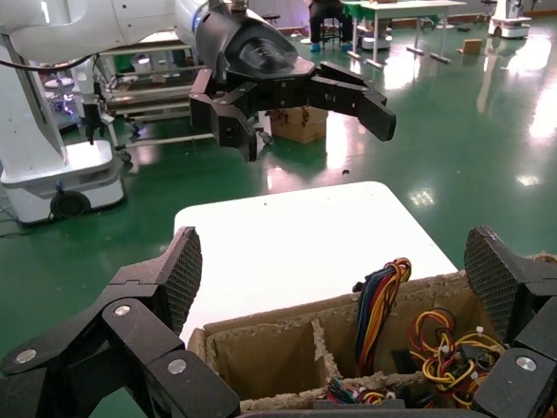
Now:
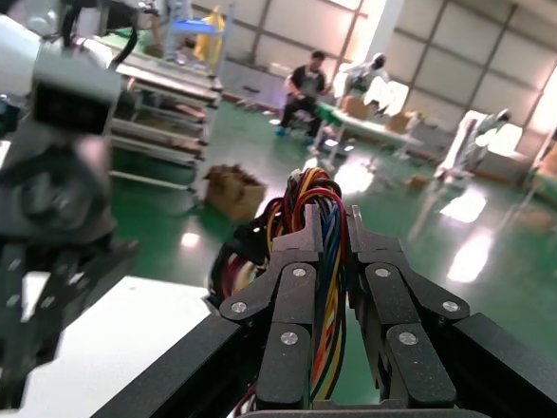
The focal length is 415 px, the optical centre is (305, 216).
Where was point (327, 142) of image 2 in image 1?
[366, 40]
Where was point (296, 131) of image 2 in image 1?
[329, 42]
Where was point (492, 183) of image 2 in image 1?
[555, 19]
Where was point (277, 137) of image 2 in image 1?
[313, 54]
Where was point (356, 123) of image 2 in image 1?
[389, 8]
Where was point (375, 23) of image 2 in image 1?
out of view
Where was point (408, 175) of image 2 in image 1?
[459, 43]
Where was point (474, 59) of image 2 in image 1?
out of view
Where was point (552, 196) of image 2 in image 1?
out of view
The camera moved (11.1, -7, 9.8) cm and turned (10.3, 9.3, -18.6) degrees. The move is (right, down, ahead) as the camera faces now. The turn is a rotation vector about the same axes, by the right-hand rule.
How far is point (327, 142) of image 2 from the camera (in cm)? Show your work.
In image 1: (366, 40)
Lens distortion: small
With the camera's turn undone = (366, 40) rotated by (-10.3, -9.3, 18.6) degrees = (335, 140)
Parallax in x = 335 − 327 = 8 px, too small to triangulate
Estimated depth ≈ 616.5 cm
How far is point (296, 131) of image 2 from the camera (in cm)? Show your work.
In image 1: (329, 42)
Lens distortion: small
With the camera's turn undone = (329, 42) rotated by (-10.3, -9.3, 18.6) degrees = (303, 129)
Parallax in x = 303 − 296 = 7 px, too small to triangulate
Estimated depth ≈ 657.0 cm
